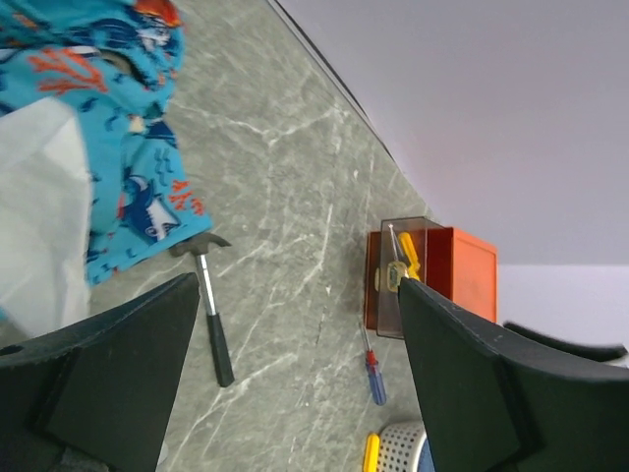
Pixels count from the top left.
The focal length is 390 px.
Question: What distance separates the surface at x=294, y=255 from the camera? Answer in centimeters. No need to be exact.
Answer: ~51 cm.

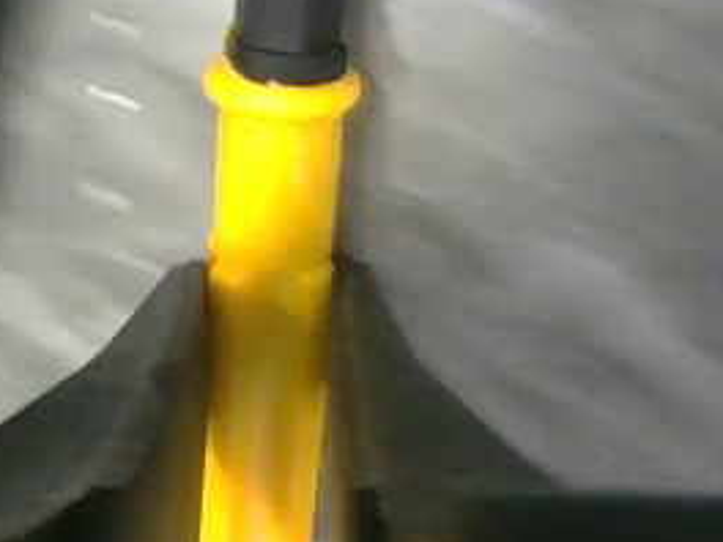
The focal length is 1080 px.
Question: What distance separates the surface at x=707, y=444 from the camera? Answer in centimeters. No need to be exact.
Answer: ~15 cm.

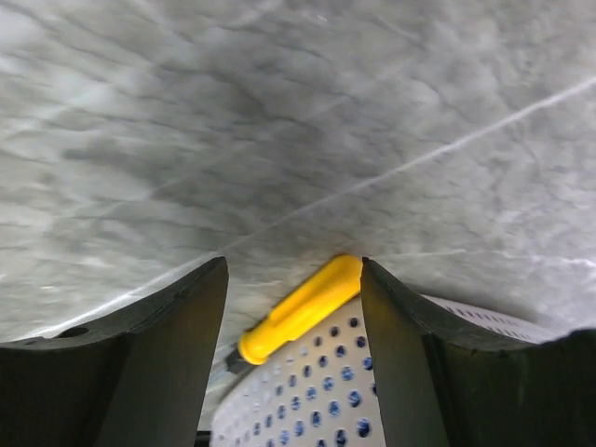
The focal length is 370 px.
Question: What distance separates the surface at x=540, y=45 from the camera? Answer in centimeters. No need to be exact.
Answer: ~12 cm.

